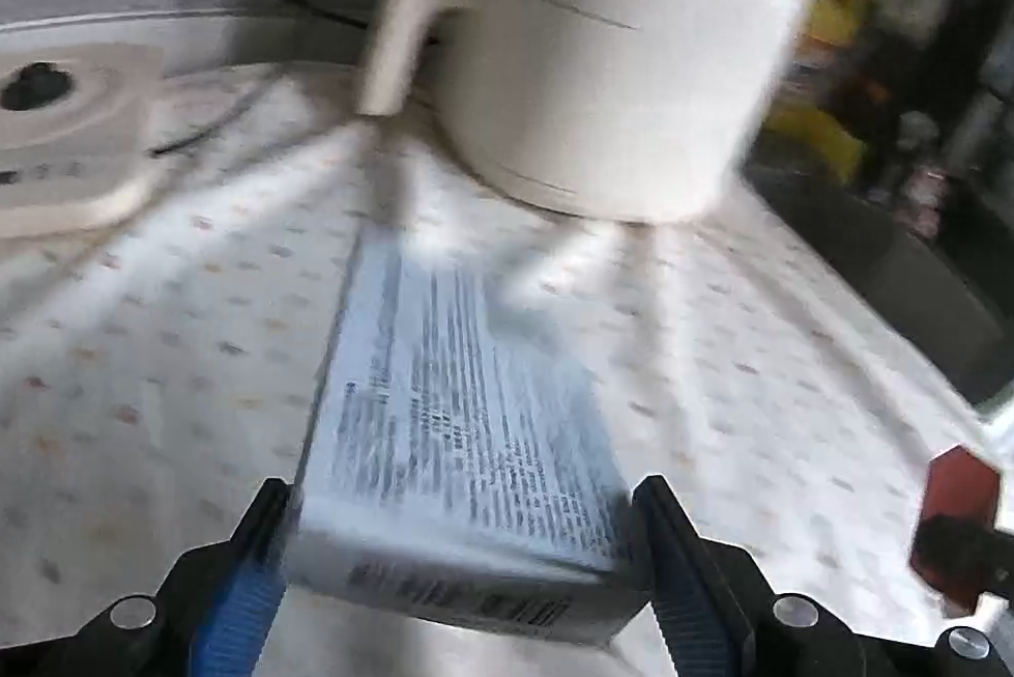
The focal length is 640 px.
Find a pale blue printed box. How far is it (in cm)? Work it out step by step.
Pixel: (453, 442)
Edge pixels: (315, 400), (619, 473)
Apparent size = √((619 − 315)² + (473 − 400)²) = 313 px
Physical size ≈ 5.8 cm
Distance = focal length × physical size ÷ apparent size = 640 × 5.8 ÷ 313 = 11.9 cm
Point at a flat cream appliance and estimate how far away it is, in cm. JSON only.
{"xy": [18, 151], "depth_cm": 29.0}
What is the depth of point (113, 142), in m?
0.312
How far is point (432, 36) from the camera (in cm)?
41.7
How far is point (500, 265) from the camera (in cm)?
34.8
